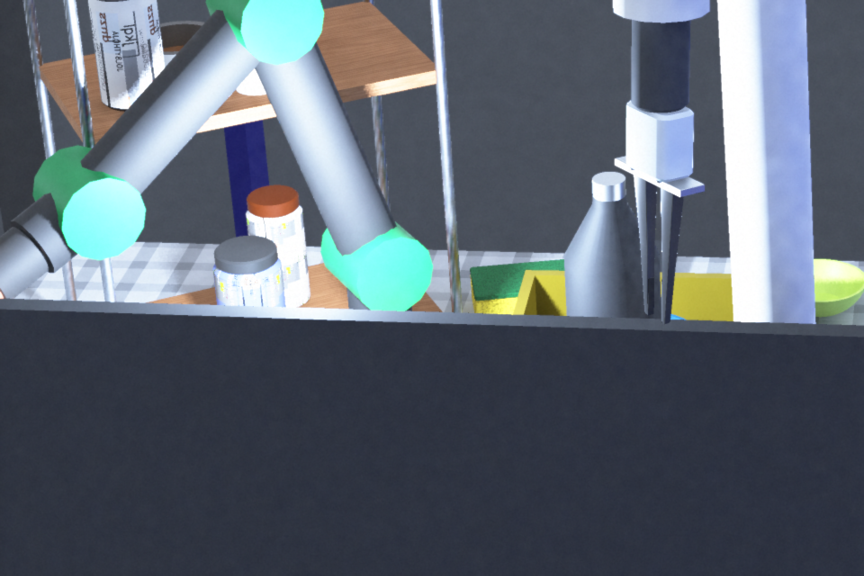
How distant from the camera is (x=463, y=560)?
7.534 feet

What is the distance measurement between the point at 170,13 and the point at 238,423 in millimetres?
4015

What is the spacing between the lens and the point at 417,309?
2.809m

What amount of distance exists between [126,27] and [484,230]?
8.318ft

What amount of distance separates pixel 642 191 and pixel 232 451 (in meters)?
0.492

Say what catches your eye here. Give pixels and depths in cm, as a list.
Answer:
- jar [286, 232]: 277.7 cm

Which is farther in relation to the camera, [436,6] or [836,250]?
[836,250]

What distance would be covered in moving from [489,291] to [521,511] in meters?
0.559

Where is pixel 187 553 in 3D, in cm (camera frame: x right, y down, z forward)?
(-22.0, 23.9, 235.0)

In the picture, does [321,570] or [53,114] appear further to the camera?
[53,114]

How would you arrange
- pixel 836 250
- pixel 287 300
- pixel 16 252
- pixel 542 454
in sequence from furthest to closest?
pixel 836 250
pixel 287 300
pixel 16 252
pixel 542 454

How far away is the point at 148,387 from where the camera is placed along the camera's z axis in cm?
227.5

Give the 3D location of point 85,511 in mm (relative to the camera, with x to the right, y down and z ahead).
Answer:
(-311, 201, 2349)

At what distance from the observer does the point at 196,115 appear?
243.5 centimetres

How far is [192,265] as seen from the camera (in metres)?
2.972

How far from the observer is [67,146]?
18.144 feet

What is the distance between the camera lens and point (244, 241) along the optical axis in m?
2.721

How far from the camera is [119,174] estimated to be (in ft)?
8.020
